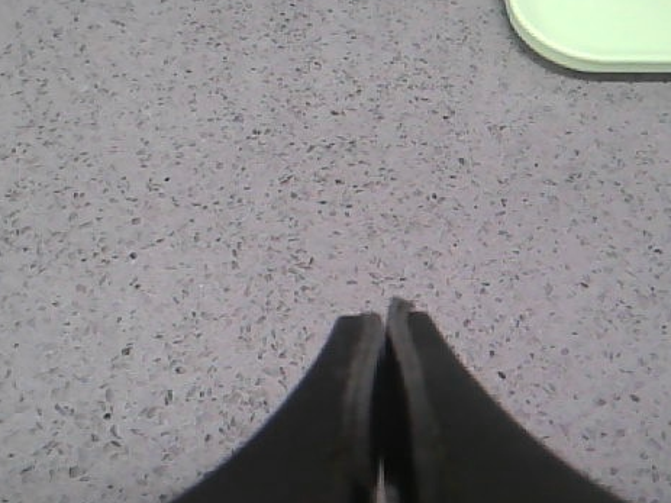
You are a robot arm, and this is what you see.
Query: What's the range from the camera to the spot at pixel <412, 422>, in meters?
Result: 0.083 m
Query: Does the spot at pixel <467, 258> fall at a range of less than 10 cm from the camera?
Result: No
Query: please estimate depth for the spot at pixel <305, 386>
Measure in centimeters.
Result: 9.4 cm
